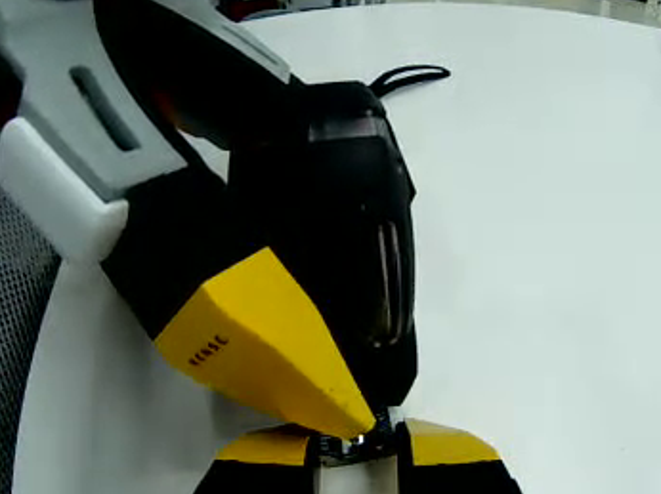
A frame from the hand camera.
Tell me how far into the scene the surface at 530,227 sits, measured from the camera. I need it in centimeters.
17.4 centimeters
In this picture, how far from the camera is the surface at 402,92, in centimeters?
25.9 centimeters
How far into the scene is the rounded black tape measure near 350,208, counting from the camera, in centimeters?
8.6 centimeters
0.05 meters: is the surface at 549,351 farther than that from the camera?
yes
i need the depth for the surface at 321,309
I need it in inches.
3.7 inches
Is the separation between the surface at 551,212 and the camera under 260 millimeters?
yes
